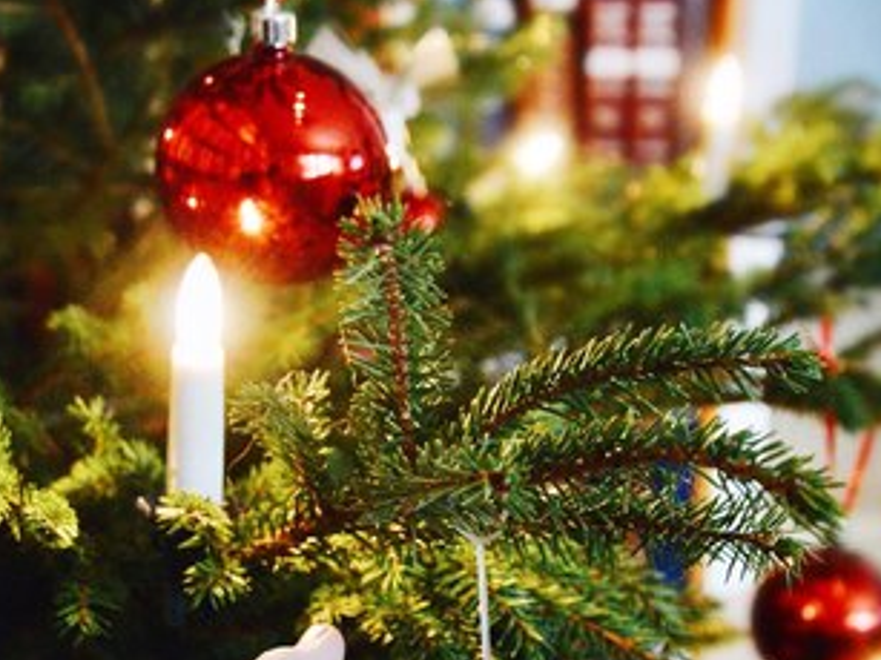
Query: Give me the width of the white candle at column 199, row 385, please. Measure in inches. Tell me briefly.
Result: Maybe 0.8 inches.
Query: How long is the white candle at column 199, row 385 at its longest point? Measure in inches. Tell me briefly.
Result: Around 3.5 inches long.
